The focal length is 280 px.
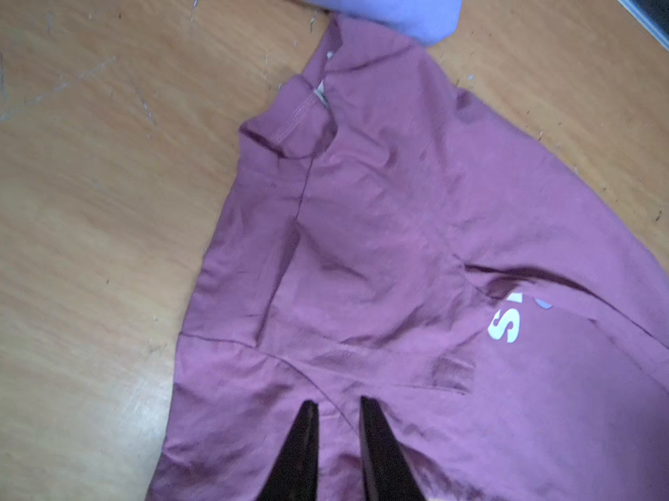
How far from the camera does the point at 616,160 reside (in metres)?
0.30

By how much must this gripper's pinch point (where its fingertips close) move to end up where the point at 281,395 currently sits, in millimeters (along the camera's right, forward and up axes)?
(-36, 102, -45)

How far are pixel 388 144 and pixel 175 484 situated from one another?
27.0cm

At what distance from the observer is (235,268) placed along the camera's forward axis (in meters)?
0.19

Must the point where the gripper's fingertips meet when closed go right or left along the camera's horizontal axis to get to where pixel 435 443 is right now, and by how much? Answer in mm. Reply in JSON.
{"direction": "right", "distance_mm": 81}

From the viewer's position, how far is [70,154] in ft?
0.57

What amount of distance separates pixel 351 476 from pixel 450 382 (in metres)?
0.10

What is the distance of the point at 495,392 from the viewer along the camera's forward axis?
24.1 cm

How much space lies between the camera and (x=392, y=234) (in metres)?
0.23

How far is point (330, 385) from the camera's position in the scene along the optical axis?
20.5 cm

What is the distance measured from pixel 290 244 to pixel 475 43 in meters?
0.25

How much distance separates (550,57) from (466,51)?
10.1 cm

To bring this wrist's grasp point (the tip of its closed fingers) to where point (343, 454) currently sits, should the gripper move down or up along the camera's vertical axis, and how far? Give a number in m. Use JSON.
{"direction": "down", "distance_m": 0.087}

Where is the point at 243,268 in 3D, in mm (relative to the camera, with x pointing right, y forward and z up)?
(-63, 195, -12)

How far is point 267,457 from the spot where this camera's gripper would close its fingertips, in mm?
133

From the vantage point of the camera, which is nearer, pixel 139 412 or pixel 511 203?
pixel 139 412

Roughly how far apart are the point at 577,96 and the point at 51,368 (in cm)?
48.7

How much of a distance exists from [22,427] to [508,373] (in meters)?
0.34

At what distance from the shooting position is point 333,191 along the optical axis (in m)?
0.21

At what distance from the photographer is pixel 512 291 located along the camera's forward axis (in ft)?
0.81

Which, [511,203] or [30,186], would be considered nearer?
[30,186]

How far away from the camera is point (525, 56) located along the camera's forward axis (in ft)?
0.91

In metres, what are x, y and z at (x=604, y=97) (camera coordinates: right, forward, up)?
(0.286, 0.302, 0.152)

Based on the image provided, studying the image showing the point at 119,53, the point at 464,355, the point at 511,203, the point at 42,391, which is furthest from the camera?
the point at 511,203

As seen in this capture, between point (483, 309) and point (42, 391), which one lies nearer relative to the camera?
point (42, 391)

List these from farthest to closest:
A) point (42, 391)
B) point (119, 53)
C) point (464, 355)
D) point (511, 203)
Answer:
point (511, 203), point (464, 355), point (119, 53), point (42, 391)

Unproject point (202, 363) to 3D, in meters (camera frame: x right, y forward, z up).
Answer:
(-0.088, 0.186, -0.070)
